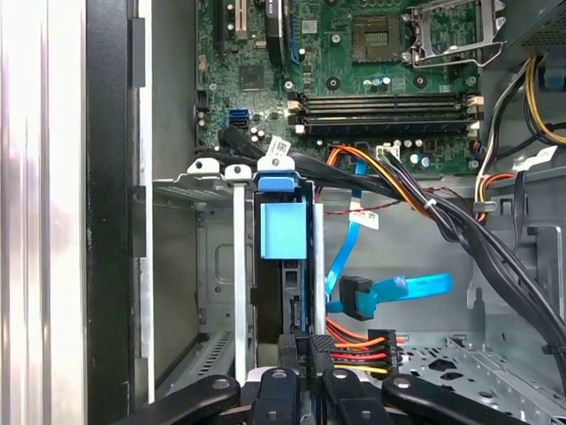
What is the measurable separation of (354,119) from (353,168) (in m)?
0.045

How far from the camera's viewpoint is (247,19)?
1.002 ft

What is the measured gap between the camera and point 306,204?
0.166 meters

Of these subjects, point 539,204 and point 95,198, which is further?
point 539,204

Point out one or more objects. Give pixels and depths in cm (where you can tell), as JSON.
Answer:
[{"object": "disk", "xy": [284, 232], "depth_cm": 16.2}, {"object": "blue data cable", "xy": [390, 290]}, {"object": "black power connector", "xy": [303, 359]}]

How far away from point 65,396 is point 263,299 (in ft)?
0.309

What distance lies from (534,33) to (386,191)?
0.515ft

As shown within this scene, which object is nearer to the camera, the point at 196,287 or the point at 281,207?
the point at 281,207

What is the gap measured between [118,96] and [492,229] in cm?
26.3

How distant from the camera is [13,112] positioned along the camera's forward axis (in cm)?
15.3

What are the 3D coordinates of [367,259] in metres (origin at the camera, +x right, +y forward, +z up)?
(0.078, 0.317, -0.039)

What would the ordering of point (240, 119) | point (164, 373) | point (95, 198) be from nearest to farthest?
point (95, 198), point (164, 373), point (240, 119)

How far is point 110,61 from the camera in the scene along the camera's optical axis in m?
0.150

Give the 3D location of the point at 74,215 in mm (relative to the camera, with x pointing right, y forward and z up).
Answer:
(-88, 149, 0)

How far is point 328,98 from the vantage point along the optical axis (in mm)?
295

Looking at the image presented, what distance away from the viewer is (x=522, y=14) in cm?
25.1

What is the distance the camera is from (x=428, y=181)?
308mm

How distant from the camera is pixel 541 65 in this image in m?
0.299
